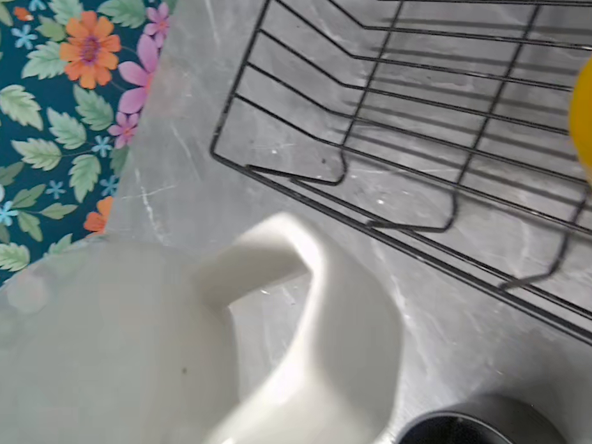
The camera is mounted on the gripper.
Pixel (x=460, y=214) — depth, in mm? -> 351 mm
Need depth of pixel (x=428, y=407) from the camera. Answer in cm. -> 33.6 cm
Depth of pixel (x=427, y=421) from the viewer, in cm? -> 25.1 cm
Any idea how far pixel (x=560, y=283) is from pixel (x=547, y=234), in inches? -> 1.2 in
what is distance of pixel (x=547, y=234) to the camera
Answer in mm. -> 315 mm
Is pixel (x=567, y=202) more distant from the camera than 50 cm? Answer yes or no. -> no
